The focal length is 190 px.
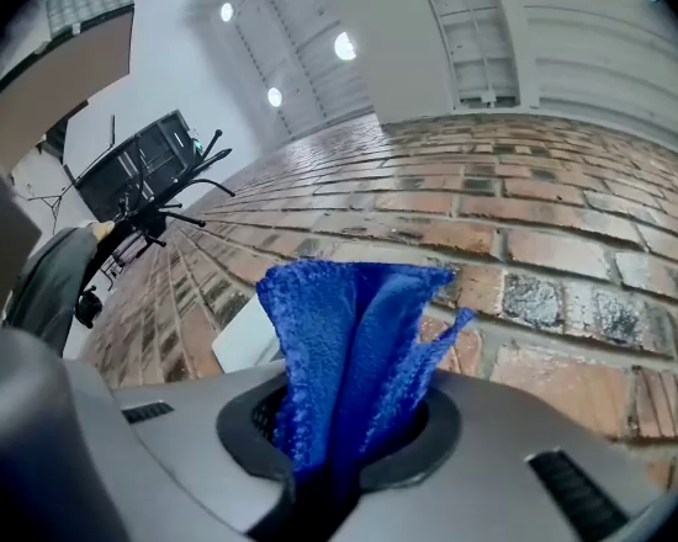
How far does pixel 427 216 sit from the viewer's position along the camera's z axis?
20.4 cm

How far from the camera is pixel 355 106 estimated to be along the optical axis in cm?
297.1

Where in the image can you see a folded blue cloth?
(345, 346)

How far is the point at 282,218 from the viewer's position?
373mm

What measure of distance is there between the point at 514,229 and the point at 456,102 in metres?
1.05

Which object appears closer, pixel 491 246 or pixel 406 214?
pixel 491 246

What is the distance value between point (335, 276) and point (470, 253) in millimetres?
131

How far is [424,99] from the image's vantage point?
24.83 inches

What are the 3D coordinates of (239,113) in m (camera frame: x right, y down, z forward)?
(-2.587, -3.939, 3.550)

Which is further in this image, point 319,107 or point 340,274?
point 319,107

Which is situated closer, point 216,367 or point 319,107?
point 216,367

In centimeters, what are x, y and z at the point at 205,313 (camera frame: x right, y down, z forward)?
(-20.5, 6.6, 25.2)

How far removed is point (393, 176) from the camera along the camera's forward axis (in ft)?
1.03

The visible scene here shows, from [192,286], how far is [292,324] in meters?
0.39

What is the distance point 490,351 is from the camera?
0.304 ft

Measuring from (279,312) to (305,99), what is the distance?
17.115 ft

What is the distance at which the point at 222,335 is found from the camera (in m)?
0.19

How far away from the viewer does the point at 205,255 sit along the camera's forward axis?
0.44 metres
